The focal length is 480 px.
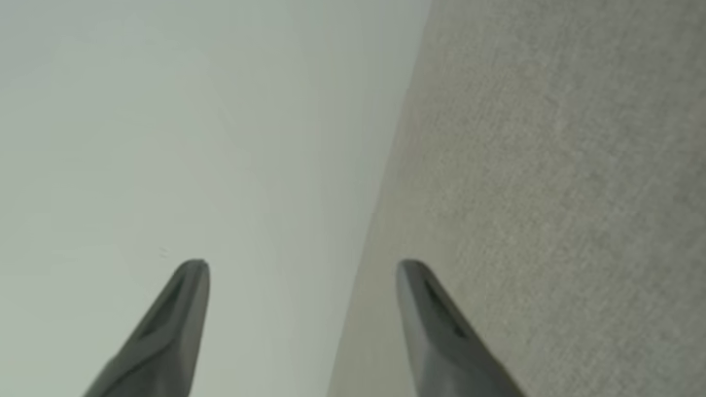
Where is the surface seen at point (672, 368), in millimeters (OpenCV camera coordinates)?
(92, 49, 140)

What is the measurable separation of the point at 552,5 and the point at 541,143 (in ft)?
0.195

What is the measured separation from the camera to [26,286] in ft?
2.269

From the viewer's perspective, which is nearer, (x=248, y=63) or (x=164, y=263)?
(x=248, y=63)

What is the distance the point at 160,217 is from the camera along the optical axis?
26.22 inches

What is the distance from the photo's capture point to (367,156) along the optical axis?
0.661 meters

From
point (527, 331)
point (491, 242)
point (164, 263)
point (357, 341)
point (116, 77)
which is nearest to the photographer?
point (527, 331)

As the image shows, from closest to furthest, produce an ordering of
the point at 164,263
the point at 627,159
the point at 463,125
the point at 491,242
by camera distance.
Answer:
1. the point at 627,159
2. the point at 491,242
3. the point at 463,125
4. the point at 164,263

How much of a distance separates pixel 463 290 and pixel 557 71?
0.370 ft

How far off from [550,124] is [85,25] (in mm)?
541

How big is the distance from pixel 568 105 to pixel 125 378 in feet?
0.612

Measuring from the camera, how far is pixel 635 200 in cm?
16.1

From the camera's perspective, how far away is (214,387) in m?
0.848

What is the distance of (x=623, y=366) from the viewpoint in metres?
0.155

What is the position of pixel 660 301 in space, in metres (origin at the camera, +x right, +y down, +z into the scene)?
(0.091, 0.031, 0.147)

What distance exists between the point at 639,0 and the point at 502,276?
0.116 m

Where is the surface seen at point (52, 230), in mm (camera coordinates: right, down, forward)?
(-446, 44, 652)

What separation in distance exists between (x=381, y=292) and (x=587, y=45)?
24.6 centimetres

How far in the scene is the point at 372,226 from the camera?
1.487ft

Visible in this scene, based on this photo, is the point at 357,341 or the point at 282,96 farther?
the point at 282,96

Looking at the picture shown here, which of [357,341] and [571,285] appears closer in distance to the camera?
[571,285]

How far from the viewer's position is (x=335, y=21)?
22.65 inches

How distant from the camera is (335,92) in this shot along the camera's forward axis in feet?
2.018
